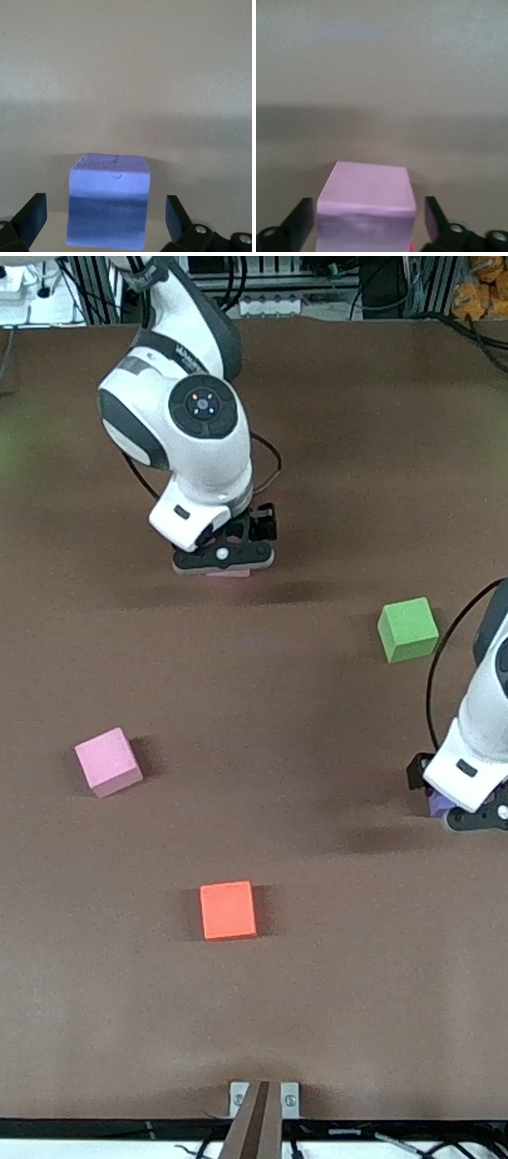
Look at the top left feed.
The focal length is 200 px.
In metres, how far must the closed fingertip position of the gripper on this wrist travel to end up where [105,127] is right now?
0.072

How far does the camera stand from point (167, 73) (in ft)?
0.635

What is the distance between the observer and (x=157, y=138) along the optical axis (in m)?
0.199

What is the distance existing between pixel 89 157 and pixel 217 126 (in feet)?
0.410

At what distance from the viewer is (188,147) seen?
0.200m

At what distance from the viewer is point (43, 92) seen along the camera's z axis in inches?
7.66

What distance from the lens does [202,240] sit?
9.7cm

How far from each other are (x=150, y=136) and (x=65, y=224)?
127mm

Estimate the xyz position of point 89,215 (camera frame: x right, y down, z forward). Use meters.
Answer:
(-0.026, 0.065, 0.145)

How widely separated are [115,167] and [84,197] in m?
0.032

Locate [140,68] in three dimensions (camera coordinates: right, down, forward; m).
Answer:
(0.014, -0.055, 0.193)

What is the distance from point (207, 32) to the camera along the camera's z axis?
7.51 inches

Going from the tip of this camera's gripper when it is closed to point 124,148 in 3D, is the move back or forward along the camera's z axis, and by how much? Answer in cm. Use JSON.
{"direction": "forward", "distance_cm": 3.6}

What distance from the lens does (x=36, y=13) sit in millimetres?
188

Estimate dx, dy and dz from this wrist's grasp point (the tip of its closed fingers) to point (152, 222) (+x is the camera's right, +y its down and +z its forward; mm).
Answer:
(43, 35, 43)

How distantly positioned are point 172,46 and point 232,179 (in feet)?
0.463

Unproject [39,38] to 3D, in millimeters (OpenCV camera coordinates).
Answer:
(-83, -83, 190)

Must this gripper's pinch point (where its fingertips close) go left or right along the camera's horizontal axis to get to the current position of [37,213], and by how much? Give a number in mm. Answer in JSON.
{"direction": "left", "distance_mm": 43}

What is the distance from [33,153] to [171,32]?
177 millimetres

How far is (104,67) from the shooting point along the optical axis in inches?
7.59

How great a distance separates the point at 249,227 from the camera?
207mm

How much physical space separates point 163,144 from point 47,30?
15.5 centimetres
